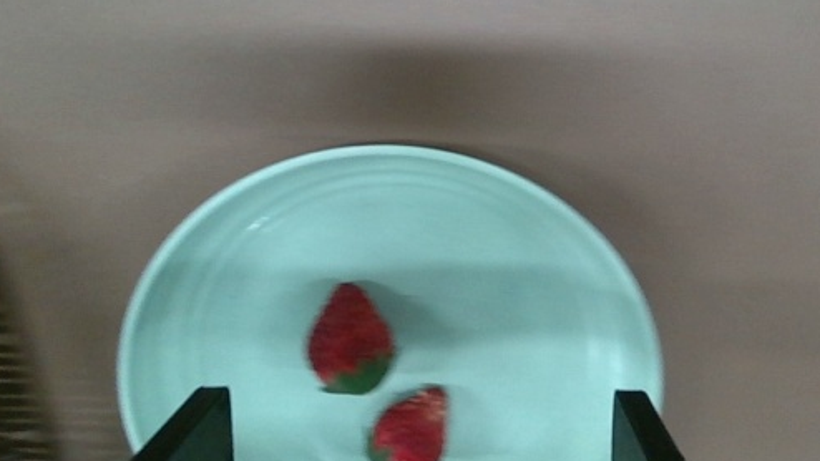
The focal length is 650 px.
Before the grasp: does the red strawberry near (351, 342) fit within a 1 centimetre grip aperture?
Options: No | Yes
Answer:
No
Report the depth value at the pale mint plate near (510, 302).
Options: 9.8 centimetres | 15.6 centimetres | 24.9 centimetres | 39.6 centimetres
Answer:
24.9 centimetres
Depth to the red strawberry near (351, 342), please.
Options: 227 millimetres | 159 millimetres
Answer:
227 millimetres
